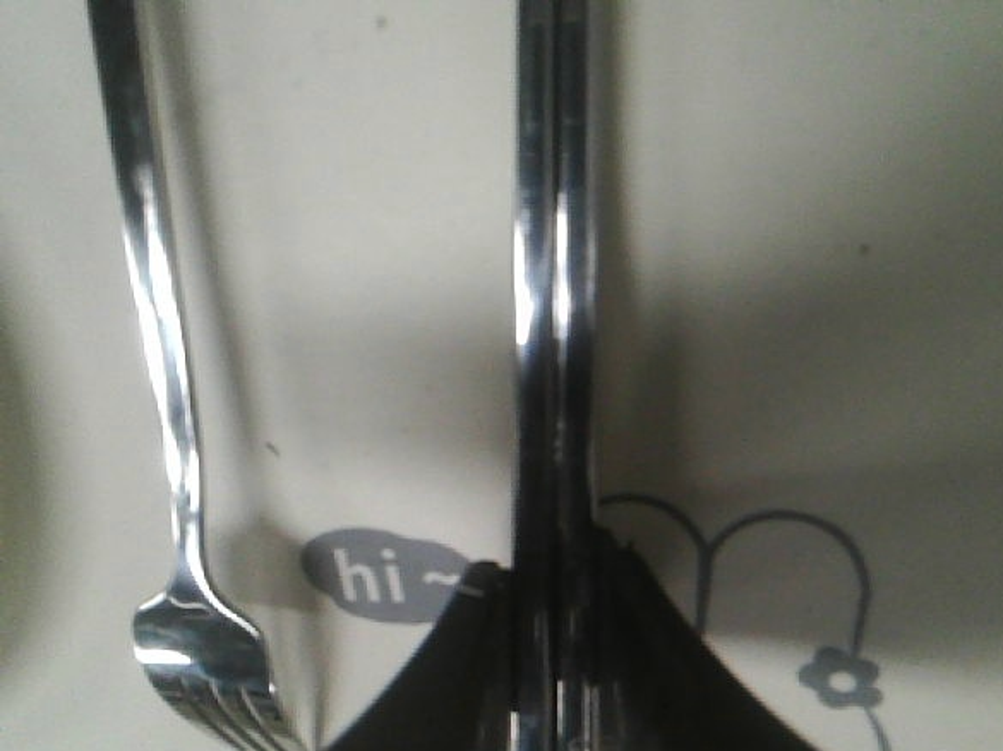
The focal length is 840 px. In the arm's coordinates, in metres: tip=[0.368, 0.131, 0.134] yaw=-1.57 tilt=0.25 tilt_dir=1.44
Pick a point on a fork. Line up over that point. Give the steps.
Fork: at (199, 650)
Spot straight below the gripper: (572, 603)
Error right in the picture ≈ -0.059 m
Error up in the picture ≈ -0.012 m
Picture right, in the arm's axes = (cos(yaw), sin(yaw)) = (cos(-1.57), sin(-1.57)) = (0.001, -1.000)
Picture up, in the arm's axes = (-sin(yaw), cos(yaw)) = (1.000, 0.001)
Move = error right · picture right + error up · picture up = -0.059 · (0.001, -1.000) + (-0.012) · (1.000, 0.001) = (-0.012, 0.059) m
New position = tip + move = (0.368, 0.131) + (-0.012, 0.059) = (0.356, 0.190) m
Length of the move = √((-0.012)² + 0.059²) = 0.060 m
Already lined up (within 0.02 m)? 0.060 ≥ 0.02, so no
